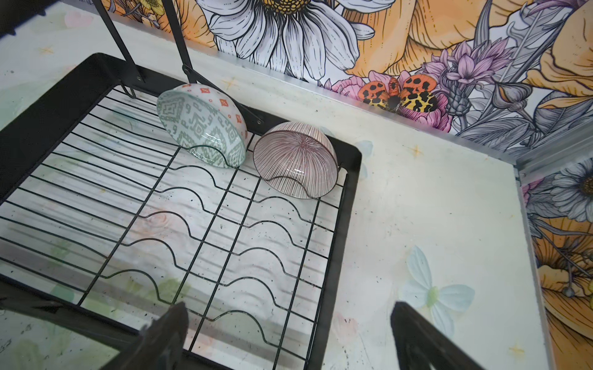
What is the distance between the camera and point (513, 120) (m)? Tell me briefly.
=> Seen from the camera, point (513, 120) lies at a depth of 0.390 m.
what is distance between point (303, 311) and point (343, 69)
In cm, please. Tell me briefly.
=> Between point (303, 311) and point (343, 69), the distance is 40.8 cm.
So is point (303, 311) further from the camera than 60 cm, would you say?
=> Nope.
